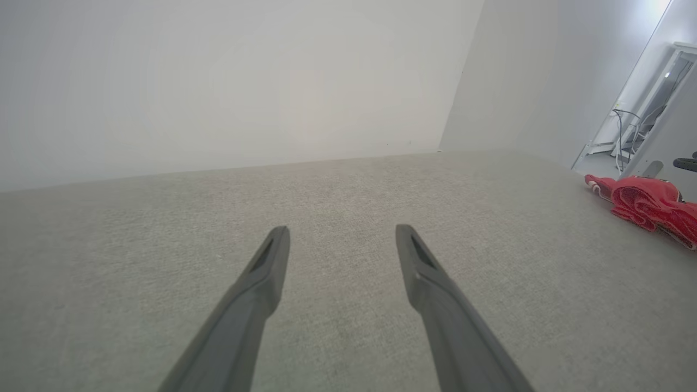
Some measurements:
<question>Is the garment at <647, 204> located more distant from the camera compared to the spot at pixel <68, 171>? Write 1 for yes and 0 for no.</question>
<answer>0</answer>
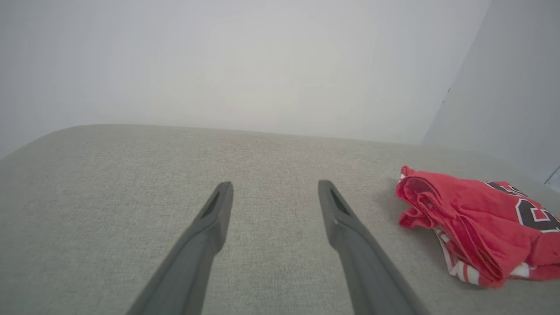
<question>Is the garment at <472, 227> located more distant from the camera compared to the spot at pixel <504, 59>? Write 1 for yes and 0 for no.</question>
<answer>0</answer>
